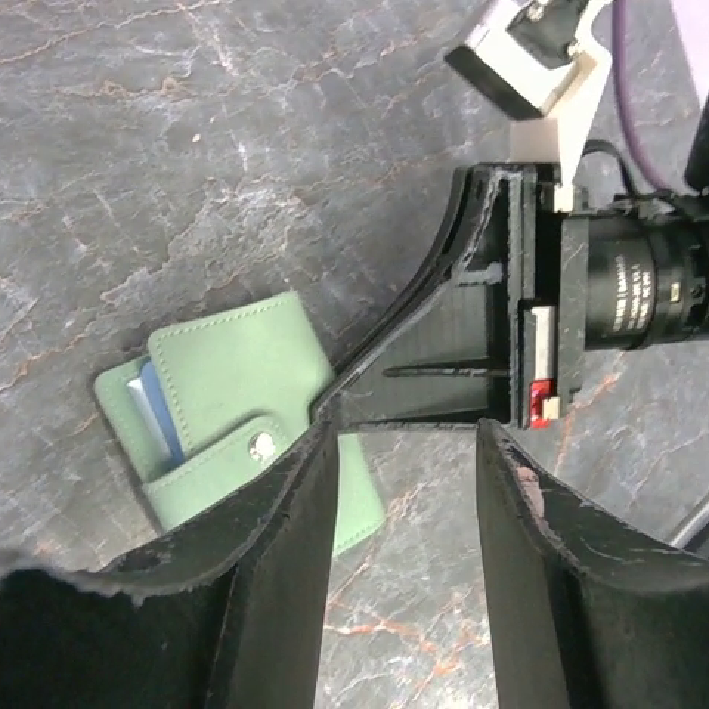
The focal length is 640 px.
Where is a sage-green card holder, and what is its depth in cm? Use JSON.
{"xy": [244, 372], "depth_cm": 23.9}
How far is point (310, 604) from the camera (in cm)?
10.4
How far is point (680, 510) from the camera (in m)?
0.444
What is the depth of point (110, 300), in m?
0.229
